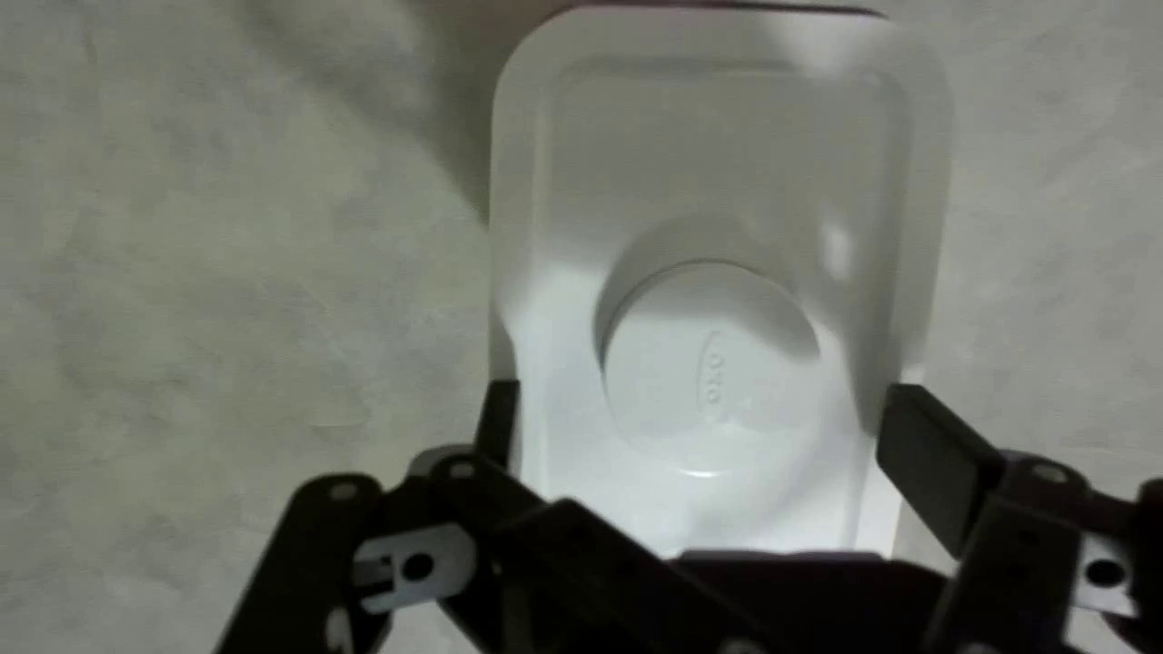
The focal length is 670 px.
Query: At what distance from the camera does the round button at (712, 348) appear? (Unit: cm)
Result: 16.0 centimeters
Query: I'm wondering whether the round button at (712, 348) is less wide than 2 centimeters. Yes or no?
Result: no
